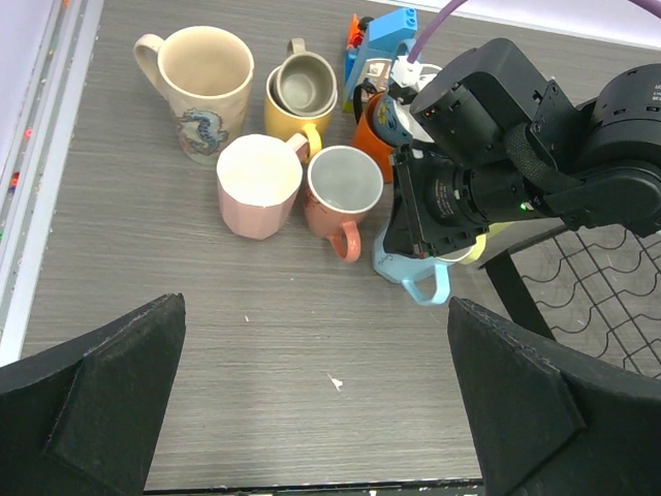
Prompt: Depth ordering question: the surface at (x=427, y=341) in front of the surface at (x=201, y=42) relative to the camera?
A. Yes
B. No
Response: B

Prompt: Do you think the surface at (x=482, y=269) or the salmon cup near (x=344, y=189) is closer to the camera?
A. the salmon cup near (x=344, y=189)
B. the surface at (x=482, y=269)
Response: A

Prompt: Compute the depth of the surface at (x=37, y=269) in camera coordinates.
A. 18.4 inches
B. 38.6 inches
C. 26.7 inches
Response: A

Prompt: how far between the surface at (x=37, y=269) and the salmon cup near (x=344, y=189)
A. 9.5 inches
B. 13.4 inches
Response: B

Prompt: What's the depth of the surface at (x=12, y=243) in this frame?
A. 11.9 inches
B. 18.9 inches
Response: B

